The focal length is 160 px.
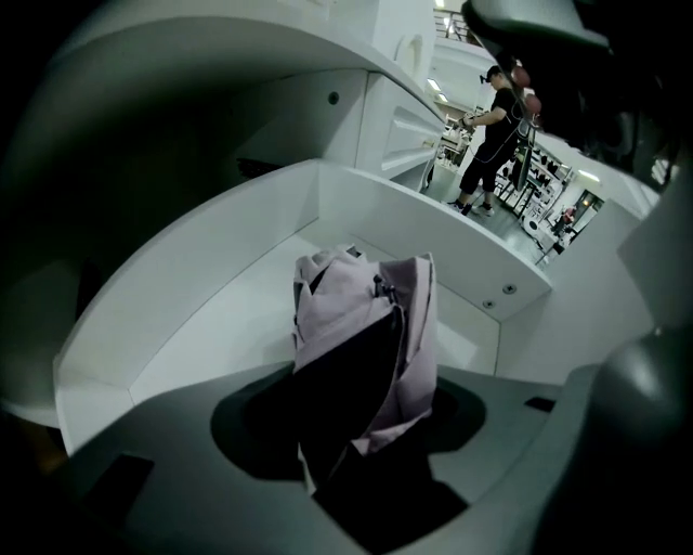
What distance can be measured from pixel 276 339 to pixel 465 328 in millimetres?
210

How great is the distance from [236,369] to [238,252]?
0.397ft

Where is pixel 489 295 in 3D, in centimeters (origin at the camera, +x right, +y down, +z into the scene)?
(17.5, 2.0, 16.3)

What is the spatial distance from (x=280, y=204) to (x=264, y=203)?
23 millimetres

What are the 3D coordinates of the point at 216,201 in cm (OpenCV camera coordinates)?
(-11.8, -7.1, 11.6)

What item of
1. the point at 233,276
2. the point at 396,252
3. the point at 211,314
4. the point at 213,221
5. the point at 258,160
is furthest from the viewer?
the point at 258,160

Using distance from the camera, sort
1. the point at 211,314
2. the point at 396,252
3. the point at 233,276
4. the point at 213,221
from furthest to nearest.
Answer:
the point at 396,252 → the point at 233,276 → the point at 211,314 → the point at 213,221

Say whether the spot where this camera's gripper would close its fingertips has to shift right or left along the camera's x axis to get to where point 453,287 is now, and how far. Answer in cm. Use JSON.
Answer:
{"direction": "right", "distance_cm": 12.9}

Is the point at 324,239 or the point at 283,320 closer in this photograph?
the point at 283,320

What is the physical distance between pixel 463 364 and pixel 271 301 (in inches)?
8.64

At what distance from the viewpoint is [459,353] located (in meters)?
0.151

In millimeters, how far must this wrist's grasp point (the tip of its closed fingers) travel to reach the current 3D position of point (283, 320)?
84

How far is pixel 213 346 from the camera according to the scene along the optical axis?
129 mm

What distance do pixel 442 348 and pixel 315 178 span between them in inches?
10.31

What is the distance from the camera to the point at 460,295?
0.620 feet

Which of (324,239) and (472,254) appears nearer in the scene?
(472,254)

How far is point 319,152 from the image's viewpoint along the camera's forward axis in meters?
0.200

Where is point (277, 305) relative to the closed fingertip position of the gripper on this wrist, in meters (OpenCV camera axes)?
(-0.080, -0.027, 0.051)

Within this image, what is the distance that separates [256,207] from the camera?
0.498 feet

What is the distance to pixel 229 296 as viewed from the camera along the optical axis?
159 millimetres

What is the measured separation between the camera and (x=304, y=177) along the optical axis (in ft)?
0.602

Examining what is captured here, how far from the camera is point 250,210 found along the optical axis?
148 millimetres

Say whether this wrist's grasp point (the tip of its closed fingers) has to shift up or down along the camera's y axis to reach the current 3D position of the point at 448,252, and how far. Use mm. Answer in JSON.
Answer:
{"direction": "up", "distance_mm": 84}

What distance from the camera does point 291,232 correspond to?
21.8 cm

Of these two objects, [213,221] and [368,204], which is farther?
[368,204]

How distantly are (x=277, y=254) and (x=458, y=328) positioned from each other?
9.48 inches

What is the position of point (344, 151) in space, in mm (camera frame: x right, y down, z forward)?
(-3, -180, 195)
